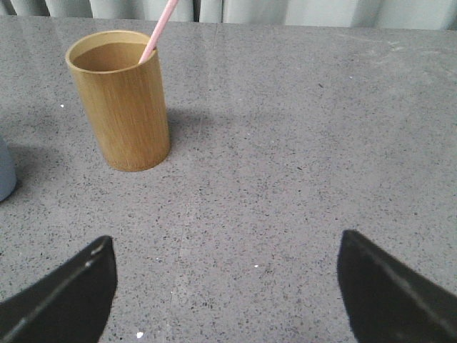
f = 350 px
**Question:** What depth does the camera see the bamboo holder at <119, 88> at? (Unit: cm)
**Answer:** 31.1 cm

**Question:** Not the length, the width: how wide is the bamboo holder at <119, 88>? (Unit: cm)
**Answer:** 7.8 cm

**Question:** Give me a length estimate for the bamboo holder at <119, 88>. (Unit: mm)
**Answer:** 146 mm

